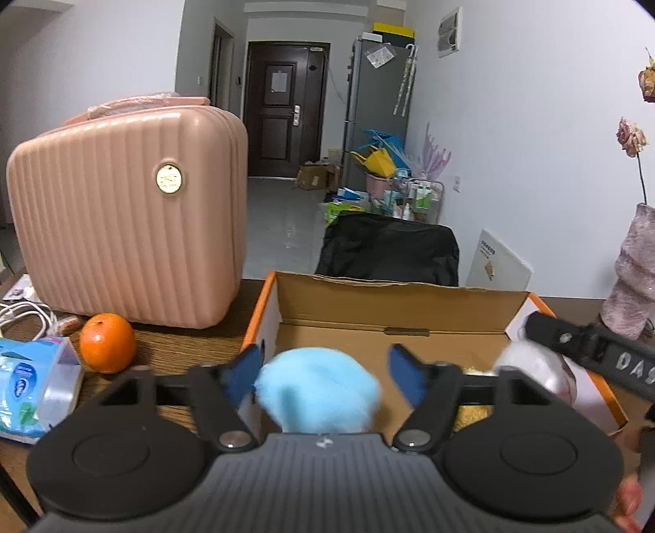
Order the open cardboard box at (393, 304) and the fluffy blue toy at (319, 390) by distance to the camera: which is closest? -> The fluffy blue toy
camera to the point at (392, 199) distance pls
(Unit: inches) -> 82 in
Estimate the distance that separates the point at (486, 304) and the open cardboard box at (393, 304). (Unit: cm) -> 12 cm
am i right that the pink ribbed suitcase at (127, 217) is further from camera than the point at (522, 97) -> No
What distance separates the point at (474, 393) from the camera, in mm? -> 86 mm
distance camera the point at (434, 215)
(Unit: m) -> 1.82 m
